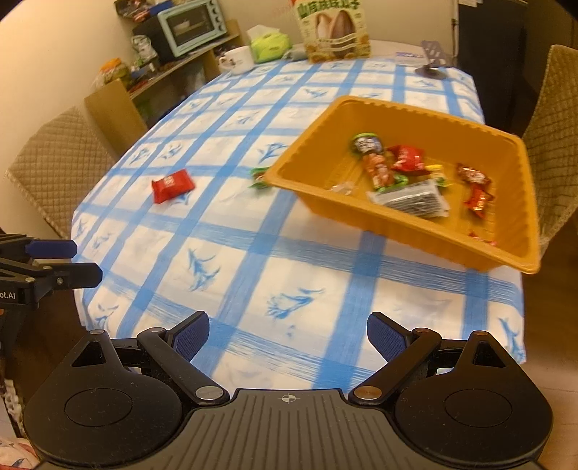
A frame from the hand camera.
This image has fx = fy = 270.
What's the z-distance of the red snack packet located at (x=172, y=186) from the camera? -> ~15.2in
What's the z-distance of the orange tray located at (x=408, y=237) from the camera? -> ~9.6in
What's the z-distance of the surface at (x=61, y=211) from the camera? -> ~33.7in
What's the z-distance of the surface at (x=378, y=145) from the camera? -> ~13.3in
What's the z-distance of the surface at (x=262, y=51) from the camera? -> ~29.0in
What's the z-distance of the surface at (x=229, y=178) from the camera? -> ~15.4in
